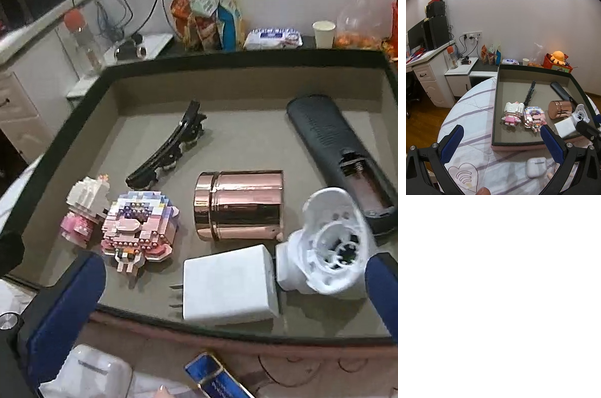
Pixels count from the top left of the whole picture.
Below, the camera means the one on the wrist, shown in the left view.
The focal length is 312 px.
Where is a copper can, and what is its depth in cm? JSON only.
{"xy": [239, 205], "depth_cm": 17.8}
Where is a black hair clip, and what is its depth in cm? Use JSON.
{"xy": [166, 149], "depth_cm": 25.3}
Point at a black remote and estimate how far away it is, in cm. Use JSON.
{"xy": [340, 144], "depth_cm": 22.9}
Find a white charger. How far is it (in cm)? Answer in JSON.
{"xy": [229, 291], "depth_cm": 15.7}
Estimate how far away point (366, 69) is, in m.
0.253
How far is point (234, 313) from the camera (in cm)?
14.9
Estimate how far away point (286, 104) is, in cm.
28.7
